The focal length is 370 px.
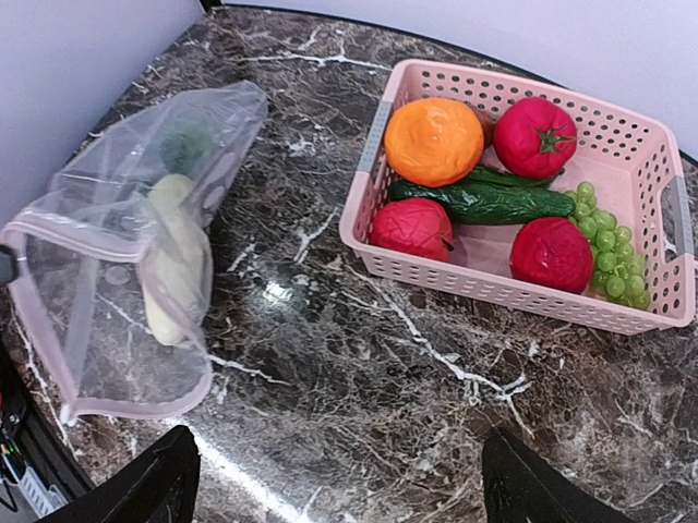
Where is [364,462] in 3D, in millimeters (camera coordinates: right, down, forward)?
(22, 170, 285)

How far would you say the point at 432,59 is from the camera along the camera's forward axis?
434 mm

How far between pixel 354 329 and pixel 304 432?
102 mm

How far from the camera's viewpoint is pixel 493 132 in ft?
1.110

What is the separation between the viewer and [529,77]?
40.3cm

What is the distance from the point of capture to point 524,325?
0.303m

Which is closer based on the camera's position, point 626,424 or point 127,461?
point 626,424

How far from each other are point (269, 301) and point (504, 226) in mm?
234

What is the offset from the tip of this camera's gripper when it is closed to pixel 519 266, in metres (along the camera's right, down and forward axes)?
(0.141, -0.049, 0.175)

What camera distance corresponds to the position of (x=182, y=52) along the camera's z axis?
1.789 feet

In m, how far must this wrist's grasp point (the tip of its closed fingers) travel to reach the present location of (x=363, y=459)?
0.225

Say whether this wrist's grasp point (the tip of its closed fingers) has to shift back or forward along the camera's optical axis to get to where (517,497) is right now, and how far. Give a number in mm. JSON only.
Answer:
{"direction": "back", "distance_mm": 23}

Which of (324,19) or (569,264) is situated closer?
(569,264)

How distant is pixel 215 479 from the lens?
29.7 centimetres

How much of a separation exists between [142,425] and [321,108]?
414 mm

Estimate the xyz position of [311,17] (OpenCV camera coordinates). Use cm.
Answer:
(-4.5, -39.4, 51.4)

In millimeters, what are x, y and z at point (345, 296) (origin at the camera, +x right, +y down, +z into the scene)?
(6, 32, 341)

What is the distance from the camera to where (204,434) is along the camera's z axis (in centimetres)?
31.4

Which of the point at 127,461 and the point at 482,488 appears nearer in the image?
the point at 482,488

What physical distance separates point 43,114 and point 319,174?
49.1 centimetres

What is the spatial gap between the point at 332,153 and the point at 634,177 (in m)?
0.347

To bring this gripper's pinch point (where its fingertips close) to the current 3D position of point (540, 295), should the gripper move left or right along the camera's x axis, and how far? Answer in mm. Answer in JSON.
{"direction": "right", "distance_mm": 141}

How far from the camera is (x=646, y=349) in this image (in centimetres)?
26.8

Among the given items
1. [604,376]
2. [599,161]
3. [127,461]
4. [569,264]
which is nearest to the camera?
[569,264]

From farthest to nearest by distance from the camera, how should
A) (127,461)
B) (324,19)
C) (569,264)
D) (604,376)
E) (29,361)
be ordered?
(324,19), (29,361), (127,461), (604,376), (569,264)

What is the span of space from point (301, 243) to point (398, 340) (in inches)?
5.26

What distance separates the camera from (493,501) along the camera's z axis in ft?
0.266
